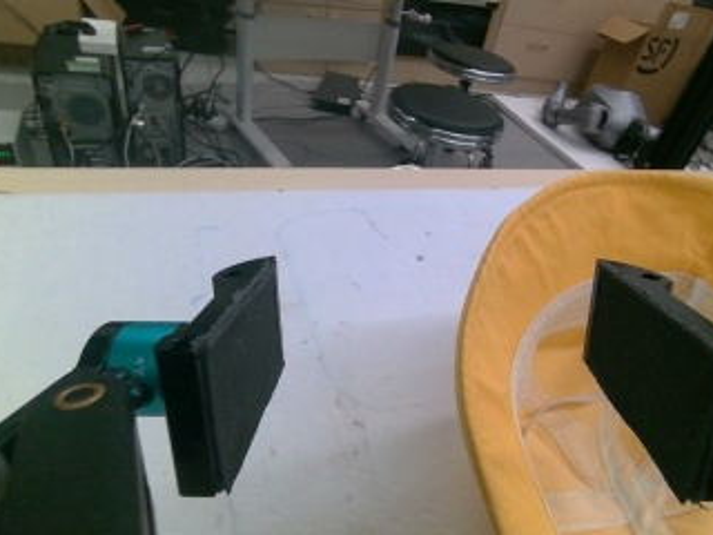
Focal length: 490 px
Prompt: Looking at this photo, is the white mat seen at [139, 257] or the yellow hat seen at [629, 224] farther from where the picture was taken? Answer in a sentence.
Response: It's the white mat.

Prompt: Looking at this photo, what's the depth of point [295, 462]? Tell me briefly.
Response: Around 0.21 m.

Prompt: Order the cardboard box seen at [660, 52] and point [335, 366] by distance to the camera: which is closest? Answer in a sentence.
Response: It's point [335, 366].

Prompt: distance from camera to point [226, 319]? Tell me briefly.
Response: Somewhere near 0.08 m.

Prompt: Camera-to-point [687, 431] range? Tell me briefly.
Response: Looks like 0.07 m.

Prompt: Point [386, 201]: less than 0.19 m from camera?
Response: No.

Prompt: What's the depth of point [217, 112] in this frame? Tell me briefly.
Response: Estimated at 1.90 m.

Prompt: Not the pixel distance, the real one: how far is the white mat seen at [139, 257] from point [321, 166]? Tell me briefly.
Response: ~1.56 m

